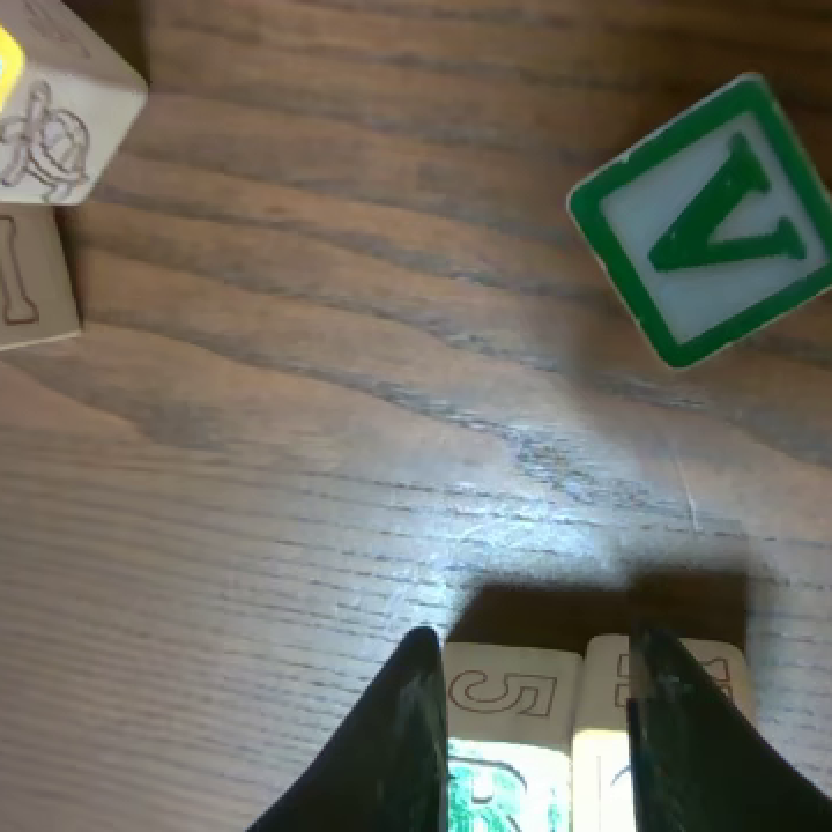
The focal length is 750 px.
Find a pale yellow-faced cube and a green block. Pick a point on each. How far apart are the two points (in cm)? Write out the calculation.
Pale yellow-faced cube: at (599, 740), depth ≈ 12.0 cm
Green block: at (708, 216), depth ≈ 10.0 cm
Offset across the image ≈ 8.0 cm
Depth offset = 12.0 − 10.0 = 2.0 cm
Straight-line distance = √(offset across the image² + depth offset²) = √(8.0² + 2.0²) = 8.2 cm
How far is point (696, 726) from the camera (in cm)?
6.6
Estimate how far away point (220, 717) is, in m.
0.171
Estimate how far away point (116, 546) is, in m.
0.166
